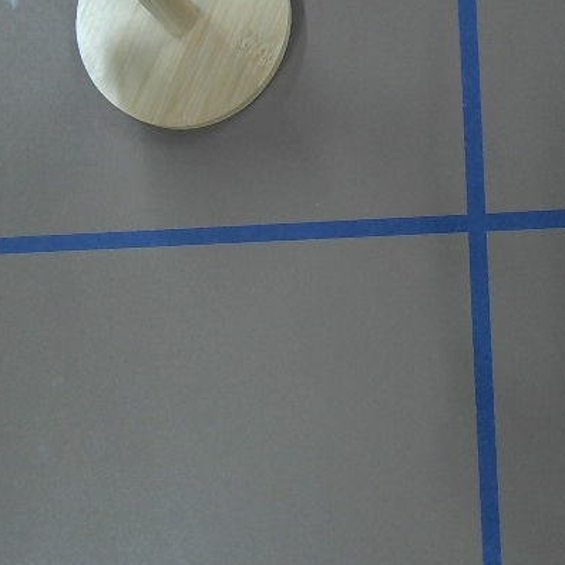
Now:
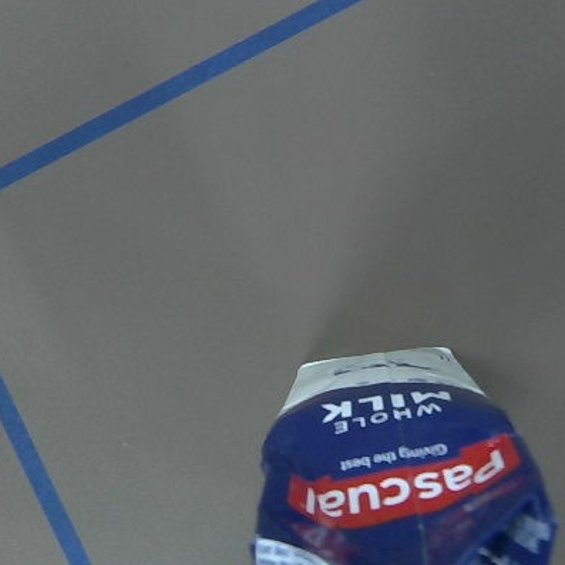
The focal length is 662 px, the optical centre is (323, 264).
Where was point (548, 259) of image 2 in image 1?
out of view
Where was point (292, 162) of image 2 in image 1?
out of view
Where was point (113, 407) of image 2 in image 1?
out of view
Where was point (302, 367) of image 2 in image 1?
out of view
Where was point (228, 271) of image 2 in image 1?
out of view
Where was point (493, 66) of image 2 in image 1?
out of view
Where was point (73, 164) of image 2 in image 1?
out of view
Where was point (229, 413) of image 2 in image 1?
out of view
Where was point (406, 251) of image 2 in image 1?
out of view
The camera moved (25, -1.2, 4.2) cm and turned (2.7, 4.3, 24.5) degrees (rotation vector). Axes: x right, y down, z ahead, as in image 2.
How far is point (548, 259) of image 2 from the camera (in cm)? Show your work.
Match in image 1: out of view, so can't triangulate
Depth by eye ≈ 31.4 cm
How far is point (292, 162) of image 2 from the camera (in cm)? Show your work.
Match in image 1: out of view, so can't triangulate
Depth by eye ≈ 32.3 cm
